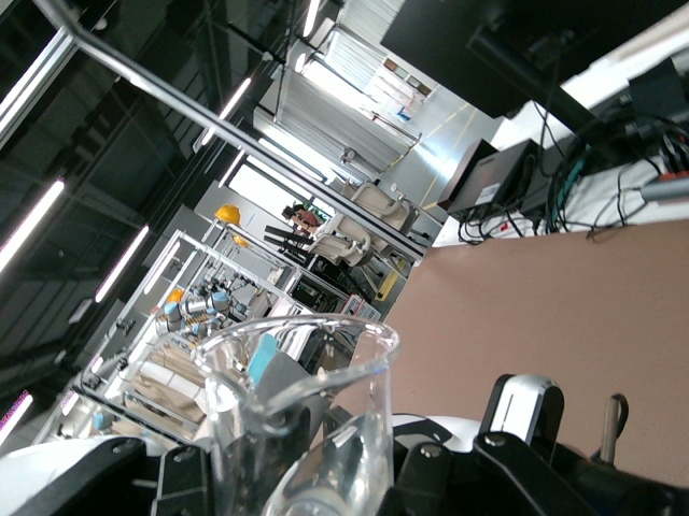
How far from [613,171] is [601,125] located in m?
0.09

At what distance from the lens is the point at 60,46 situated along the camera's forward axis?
1.05m

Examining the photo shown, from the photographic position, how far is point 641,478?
0.537ft

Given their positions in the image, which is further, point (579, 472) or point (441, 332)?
point (441, 332)

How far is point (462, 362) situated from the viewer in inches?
30.86

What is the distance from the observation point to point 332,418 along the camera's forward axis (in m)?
0.10

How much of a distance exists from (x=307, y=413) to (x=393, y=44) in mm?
926

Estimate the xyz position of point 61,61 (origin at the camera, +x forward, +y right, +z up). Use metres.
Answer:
(1.083, -0.748, 0.521)

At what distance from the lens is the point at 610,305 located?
55.0 centimetres

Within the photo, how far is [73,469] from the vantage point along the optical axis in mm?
91

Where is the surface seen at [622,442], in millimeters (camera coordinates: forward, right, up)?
(436, 291, -193)

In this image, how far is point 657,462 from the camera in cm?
39.7

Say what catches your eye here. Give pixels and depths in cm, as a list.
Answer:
- cup (307, 414): 9.7 cm

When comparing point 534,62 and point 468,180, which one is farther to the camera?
point 468,180

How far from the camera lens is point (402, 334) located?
1111mm

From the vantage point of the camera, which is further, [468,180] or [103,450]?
[468,180]

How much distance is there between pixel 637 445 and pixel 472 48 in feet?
1.96

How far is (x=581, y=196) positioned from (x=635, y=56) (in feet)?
1.15
